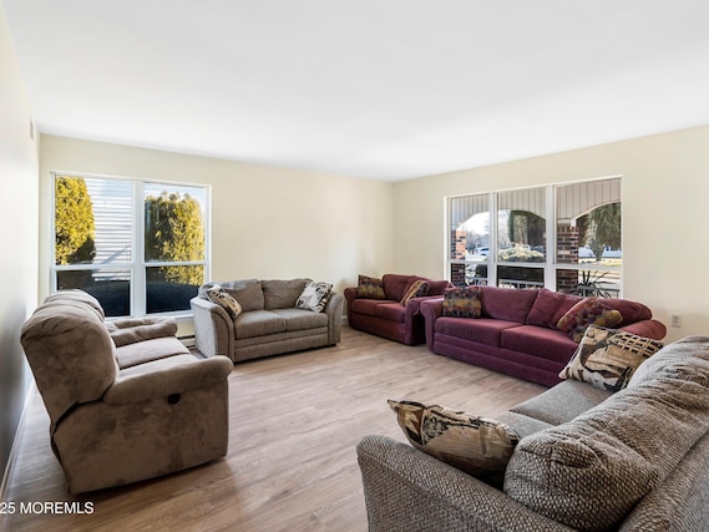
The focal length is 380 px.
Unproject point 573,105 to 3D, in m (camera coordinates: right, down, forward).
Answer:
(1.80, -1.32, 3.06)

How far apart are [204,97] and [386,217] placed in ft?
13.7

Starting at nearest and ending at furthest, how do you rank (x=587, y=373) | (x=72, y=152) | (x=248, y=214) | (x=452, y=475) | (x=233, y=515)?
(x=452, y=475) < (x=233, y=515) < (x=587, y=373) < (x=72, y=152) < (x=248, y=214)

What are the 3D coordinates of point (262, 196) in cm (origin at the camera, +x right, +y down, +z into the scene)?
(-130, -99, 544)

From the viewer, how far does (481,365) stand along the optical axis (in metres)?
3.98

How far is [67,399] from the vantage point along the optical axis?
76.5 inches

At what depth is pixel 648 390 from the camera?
1234 mm

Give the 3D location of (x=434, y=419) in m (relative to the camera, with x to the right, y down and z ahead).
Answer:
(0.25, 0.48, 1.18)

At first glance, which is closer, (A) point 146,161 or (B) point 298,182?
(A) point 146,161

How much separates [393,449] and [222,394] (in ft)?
4.72

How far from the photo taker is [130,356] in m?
2.85

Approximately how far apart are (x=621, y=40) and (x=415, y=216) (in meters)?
4.38

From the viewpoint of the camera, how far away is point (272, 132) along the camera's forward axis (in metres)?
3.90

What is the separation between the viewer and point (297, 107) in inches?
126

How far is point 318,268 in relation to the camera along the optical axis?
6007 mm

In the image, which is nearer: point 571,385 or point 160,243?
point 571,385

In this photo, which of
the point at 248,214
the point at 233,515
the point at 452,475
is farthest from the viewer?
the point at 248,214

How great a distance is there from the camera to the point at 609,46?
2160mm

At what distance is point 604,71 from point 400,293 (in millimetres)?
3809

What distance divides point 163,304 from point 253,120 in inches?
106

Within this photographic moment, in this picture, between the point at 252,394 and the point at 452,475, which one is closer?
the point at 452,475

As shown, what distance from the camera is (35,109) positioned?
131 inches

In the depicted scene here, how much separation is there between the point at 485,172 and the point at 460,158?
636 millimetres
